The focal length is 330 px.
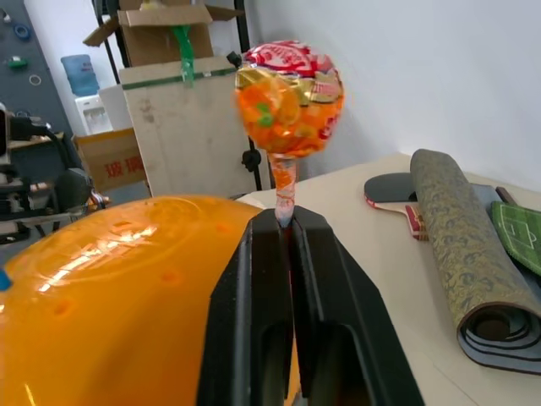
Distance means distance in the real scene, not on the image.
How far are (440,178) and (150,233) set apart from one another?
1.718 ft

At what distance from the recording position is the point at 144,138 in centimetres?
99.7

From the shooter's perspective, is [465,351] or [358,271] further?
[465,351]

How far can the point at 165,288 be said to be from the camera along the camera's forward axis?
0.350ft

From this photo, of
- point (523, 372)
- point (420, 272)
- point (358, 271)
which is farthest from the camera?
point (420, 272)

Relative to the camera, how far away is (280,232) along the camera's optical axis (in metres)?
0.079

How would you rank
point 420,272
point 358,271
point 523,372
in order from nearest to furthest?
point 358,271 → point 523,372 → point 420,272

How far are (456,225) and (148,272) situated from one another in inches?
15.87

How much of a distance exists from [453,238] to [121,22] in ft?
3.313

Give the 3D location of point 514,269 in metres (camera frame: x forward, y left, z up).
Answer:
(0.327, -0.246, -0.068)

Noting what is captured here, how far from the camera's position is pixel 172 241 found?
12.1cm

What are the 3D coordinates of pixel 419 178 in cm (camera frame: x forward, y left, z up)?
(57.7, -26.5, 3.8)

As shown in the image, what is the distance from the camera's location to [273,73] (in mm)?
87

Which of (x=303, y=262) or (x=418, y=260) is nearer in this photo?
(x=303, y=262)

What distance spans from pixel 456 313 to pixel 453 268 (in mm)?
57

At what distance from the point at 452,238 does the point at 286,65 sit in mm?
381

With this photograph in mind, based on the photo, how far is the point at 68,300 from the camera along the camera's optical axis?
109mm

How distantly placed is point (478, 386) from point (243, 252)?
324 millimetres

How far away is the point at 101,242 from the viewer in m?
0.127

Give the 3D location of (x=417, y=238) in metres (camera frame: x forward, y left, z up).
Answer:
(0.501, -0.227, -0.057)

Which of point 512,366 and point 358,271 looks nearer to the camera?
point 358,271

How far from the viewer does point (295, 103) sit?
8.6 centimetres

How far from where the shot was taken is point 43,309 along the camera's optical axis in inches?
4.23
